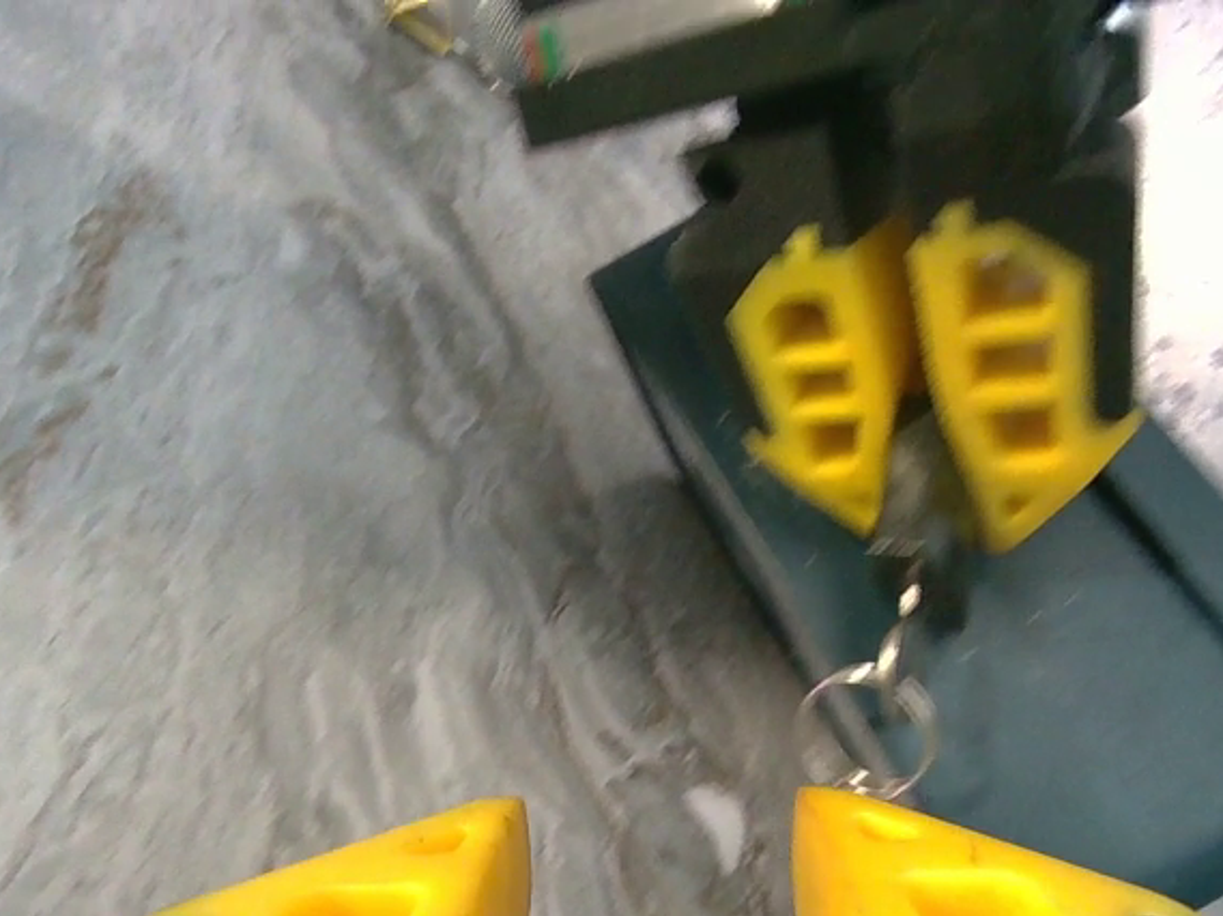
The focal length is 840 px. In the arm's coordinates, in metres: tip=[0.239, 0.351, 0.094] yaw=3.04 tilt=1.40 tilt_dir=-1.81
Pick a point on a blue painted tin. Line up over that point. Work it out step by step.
Blue painted tin: at (1082, 710)
Where the gripper would land: below the image
Gap right in the image ≈ 0.074 m
Gap up in the image ≈ 0.040 m
Image right, in the arm's axes = (cos(yaw), sin(yaw)) = (cos(3.04), sin(3.04)) = (-0.995, 0.101)
Image up, in the arm's axes = (-sin(yaw), cos(yaw)) = (-0.101, -0.995)
Move = gap right × image right + gap up × image up = 0.074 × (-0.995, 0.101) + 0.040 × (-0.101, -0.995) = (-0.078, -0.032) m
Target = tip + move = (0.239, 0.351) + (-0.078, -0.032) = (0.161, 0.319) m
Length of the move = √((-0.078)² + (-0.032)²) = 0.084 m
Lined up before moving (within 0.02 m)? 0.084 ≥ 0.02, so no
